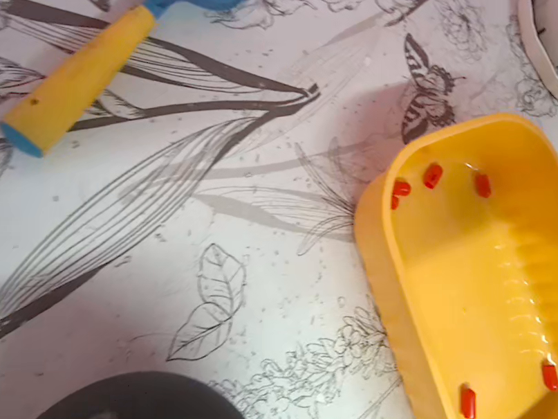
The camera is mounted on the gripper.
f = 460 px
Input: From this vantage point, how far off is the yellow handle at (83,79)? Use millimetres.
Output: 273 mm
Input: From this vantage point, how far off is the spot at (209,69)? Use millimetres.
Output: 317 mm
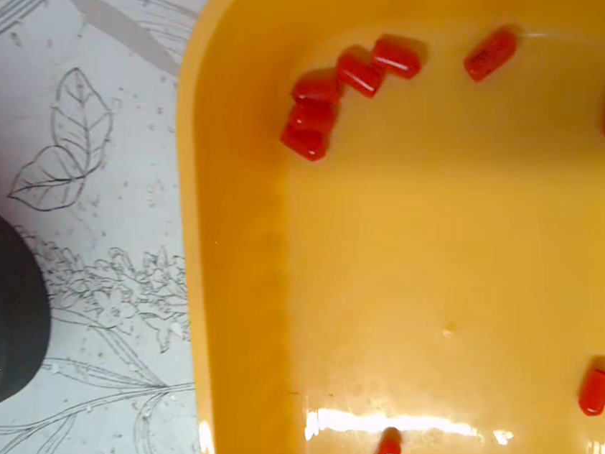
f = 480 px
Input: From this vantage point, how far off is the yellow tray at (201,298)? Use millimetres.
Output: 149 mm
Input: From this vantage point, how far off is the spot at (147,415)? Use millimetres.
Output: 237 mm
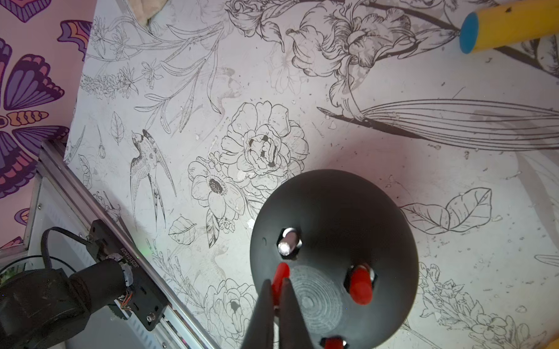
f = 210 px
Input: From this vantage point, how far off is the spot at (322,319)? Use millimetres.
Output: 110 mm
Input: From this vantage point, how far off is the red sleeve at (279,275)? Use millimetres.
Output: 98 mm
